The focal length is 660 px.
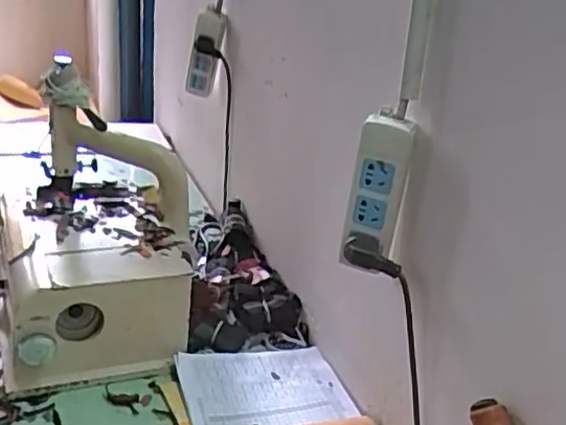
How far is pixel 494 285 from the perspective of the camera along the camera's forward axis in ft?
2.020

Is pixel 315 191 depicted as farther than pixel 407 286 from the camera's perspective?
Yes

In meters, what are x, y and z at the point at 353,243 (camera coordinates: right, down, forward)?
(0.074, 0.033, 0.706)

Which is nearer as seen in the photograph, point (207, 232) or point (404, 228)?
point (404, 228)

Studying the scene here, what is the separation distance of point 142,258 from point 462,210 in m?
0.432

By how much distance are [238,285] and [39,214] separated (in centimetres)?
31.5

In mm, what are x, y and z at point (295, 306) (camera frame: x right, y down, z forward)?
(19, 142, 1002)

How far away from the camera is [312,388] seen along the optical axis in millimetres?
872

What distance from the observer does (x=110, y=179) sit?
103.4 centimetres

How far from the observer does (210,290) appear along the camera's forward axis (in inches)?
39.08

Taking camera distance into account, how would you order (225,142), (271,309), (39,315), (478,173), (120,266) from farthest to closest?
(225,142) > (271,309) > (120,266) > (39,315) > (478,173)

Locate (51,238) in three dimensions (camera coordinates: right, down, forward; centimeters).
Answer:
(-31.6, 3.5, 88.9)

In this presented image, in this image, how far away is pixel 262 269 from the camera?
1.083m

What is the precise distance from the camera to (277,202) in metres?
1.335

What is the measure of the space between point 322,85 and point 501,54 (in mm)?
330

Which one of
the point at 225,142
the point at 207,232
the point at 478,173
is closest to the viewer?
the point at 478,173

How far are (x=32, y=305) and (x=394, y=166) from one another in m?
0.447

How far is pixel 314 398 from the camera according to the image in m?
0.858

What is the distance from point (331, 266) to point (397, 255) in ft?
2.230

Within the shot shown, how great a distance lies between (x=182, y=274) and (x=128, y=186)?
0.846 ft

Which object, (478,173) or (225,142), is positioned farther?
(225,142)

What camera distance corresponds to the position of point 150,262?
863 mm

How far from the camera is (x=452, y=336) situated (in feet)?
2.110
